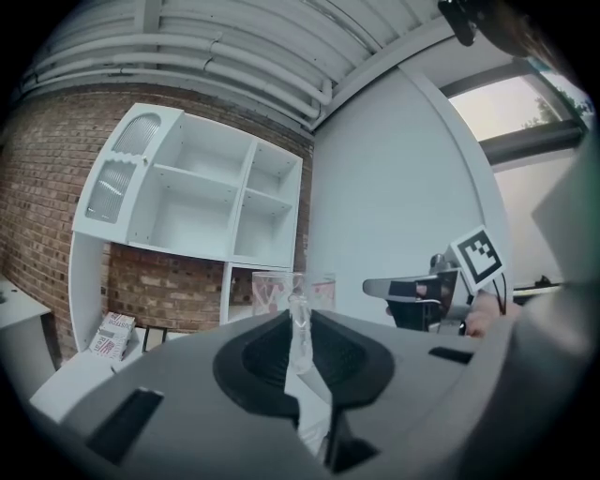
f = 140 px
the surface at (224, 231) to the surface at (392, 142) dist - 1145mm
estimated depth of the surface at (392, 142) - 681mm
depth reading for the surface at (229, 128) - 569mm
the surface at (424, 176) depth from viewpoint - 536mm
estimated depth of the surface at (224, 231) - 746mm
